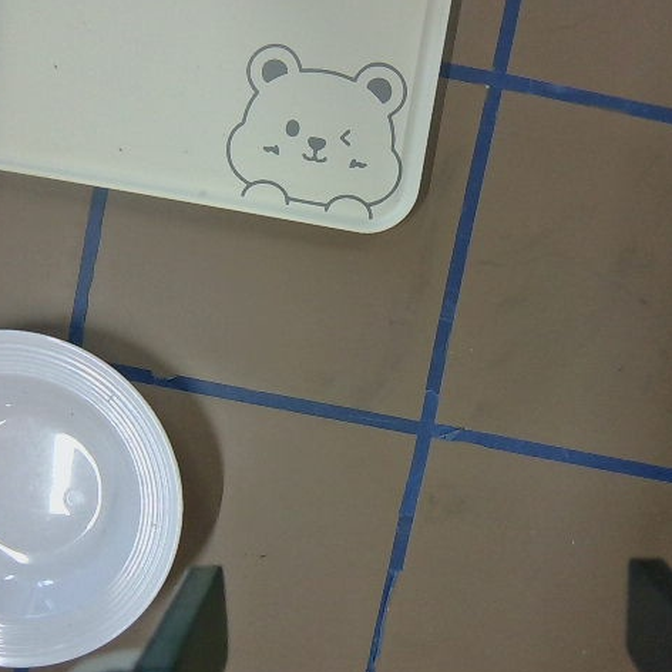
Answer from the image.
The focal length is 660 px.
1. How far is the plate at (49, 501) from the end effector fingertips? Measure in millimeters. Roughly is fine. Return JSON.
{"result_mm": 375}
